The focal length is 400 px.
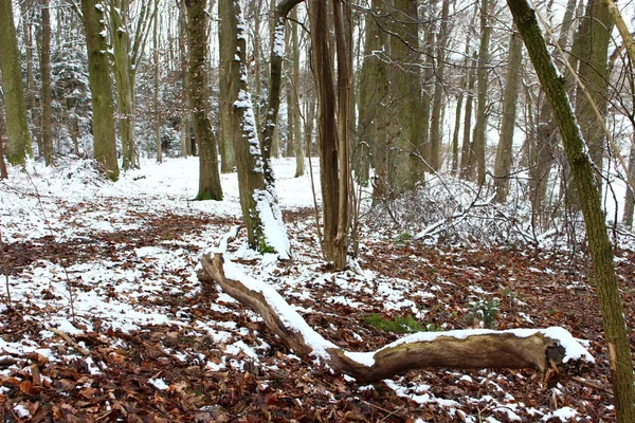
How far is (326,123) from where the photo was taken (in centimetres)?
494

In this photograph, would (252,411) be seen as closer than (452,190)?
Yes

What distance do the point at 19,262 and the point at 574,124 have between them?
5434 millimetres

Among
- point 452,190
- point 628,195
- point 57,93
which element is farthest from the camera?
point 57,93

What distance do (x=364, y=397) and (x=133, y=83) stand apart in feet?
75.1

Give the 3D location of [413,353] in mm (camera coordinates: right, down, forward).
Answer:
(611, 909, 2533)

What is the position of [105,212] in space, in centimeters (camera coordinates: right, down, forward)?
(-473, 1, 885)

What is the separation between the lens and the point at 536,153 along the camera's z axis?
7.49 meters

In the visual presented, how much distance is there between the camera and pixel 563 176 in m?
5.64

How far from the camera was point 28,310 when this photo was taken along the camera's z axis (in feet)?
10.0

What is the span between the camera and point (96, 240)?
6199 millimetres

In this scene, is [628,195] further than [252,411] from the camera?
Yes

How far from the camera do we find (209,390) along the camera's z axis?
8.02ft

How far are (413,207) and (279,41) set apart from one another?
4.41m

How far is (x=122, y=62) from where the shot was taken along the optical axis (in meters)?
17.0

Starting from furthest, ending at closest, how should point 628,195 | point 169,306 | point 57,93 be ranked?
point 57,93 > point 628,195 > point 169,306

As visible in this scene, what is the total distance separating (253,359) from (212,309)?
1.11 metres

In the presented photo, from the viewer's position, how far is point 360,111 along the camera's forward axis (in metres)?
11.0

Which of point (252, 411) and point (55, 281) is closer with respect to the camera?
point (252, 411)

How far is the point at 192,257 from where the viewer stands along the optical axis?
5.71m

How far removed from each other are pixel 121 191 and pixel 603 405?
507 inches

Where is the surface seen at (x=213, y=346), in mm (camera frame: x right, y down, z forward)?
(-801, 1037, 3051)

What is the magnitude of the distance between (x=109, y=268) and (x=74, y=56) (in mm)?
25315
